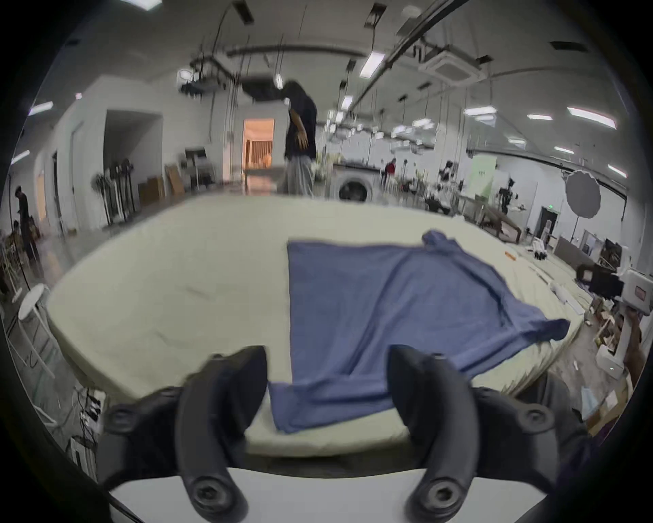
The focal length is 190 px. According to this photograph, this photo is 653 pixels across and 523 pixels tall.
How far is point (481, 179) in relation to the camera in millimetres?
4093

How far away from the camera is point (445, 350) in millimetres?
243

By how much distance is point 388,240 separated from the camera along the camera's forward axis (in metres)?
0.628

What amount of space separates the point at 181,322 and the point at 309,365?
205 millimetres

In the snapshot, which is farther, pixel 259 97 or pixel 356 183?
pixel 259 97

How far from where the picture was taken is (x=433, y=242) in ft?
1.943

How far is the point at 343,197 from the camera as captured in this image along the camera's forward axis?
7.455 ft

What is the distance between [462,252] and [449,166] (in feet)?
16.960

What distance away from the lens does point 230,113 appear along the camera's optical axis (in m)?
4.672

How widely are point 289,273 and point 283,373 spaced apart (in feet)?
0.699

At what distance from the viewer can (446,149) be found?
5520 mm

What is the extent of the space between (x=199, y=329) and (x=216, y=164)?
275.21 inches

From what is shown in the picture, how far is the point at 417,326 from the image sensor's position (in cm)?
29.0

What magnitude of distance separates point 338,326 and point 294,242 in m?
0.286

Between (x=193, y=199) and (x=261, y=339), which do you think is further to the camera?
(x=193, y=199)

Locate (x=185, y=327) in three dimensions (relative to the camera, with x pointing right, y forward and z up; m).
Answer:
(-0.209, 0.225, -0.098)

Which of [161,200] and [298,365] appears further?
[161,200]

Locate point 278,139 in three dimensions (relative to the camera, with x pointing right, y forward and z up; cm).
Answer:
(-171.7, 578.7, 433.4)

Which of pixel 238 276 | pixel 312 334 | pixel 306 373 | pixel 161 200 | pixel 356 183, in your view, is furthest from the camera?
pixel 161 200

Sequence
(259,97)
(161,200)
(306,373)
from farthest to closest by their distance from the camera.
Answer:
(259,97) → (161,200) → (306,373)

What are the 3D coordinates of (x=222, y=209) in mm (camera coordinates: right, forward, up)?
(-465, 756, 231)

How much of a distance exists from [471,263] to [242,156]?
295.34 inches

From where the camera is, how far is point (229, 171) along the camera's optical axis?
19.055 ft
